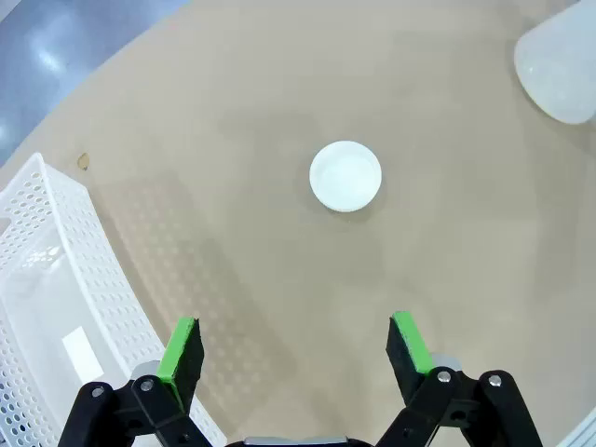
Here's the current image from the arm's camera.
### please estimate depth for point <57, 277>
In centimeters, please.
Roughly 27.5 cm.

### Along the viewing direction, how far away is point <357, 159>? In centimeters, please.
The depth is 25.0 cm.

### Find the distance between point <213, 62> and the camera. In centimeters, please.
28.3 cm or so.

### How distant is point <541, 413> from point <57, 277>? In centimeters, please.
Looks like 48.1 cm.

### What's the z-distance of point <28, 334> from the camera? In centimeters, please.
I'd estimate 27.2 cm.

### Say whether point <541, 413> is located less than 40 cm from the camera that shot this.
Yep.

